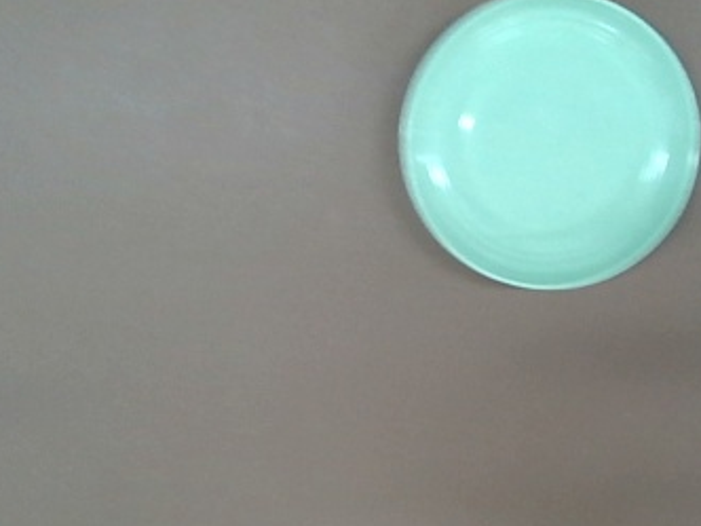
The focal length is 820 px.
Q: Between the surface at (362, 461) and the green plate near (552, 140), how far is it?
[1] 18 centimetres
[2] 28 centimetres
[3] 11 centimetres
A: 2
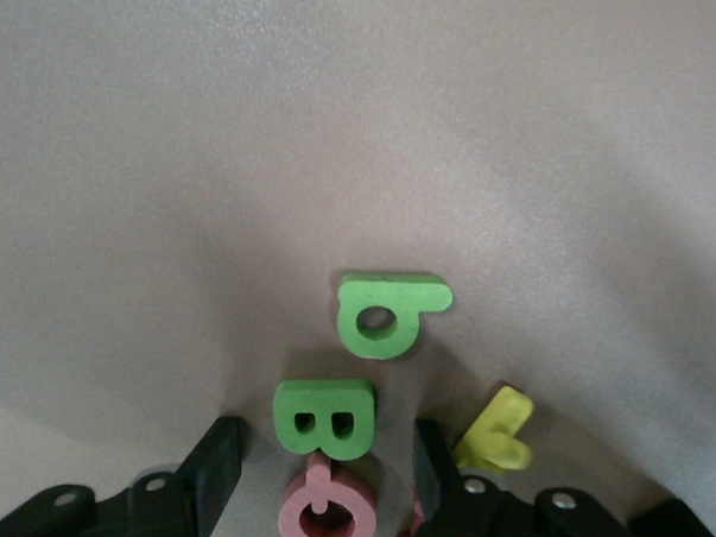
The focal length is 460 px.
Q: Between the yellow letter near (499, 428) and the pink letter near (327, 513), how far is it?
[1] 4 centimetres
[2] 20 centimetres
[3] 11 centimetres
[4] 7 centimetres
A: 4
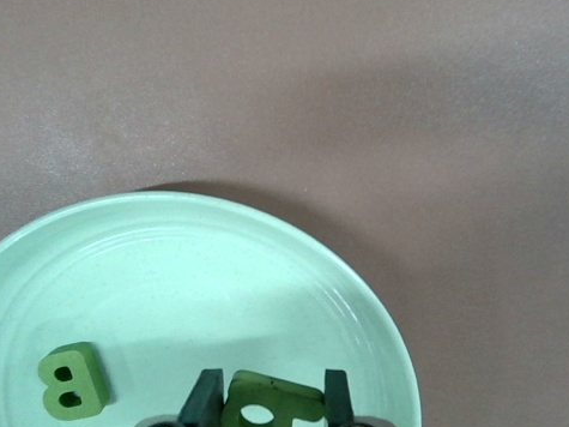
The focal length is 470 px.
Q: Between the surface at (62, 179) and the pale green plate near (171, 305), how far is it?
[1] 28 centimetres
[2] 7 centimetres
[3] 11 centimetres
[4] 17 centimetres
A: 2
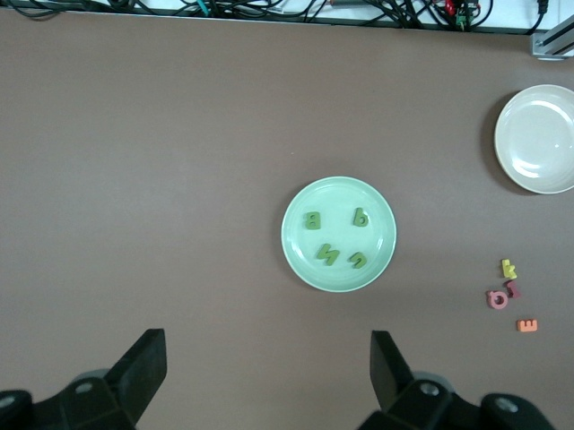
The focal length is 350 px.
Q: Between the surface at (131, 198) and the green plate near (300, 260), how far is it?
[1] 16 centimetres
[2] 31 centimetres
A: 2
